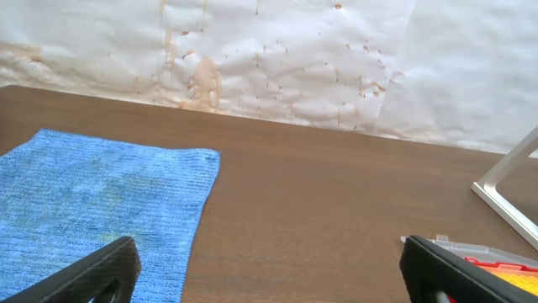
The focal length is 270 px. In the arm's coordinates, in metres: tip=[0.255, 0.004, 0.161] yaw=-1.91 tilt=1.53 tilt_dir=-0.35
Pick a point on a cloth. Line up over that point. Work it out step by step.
Cloth: at (94, 189)
Spot straight below the gripper: below the picture
Gap right in the picture ≈ -0.209 m
Gap up in the picture ≈ 0.203 m
Picture right, in the arm's axes = (cos(yaw), sin(yaw)) = (cos(-1.91), sin(-1.91)) = (-0.333, -0.943)
Picture up, in the arm's axes = (-sin(yaw), cos(yaw)) = (0.943, -0.333)
Move = gap right * picture right + gap up * picture up = -0.209 * (-0.333, -0.943) + 0.203 * (0.943, -0.333) = (0.261, 0.129) m
Target = tip + move = (0.255, 0.004) + (0.261, 0.129) = (0.516, 0.133) m
Distance to move = sqrt(0.261^2 + 0.129^2) = 0.291 m
Lined up before the move (within 0.02 m)? 0.291 >= 0.02, so no
